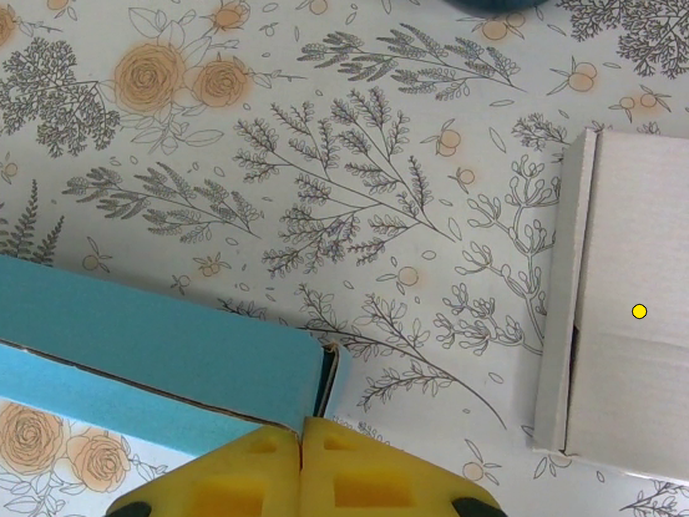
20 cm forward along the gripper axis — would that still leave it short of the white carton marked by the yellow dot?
no

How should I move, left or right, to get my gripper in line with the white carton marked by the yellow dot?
right

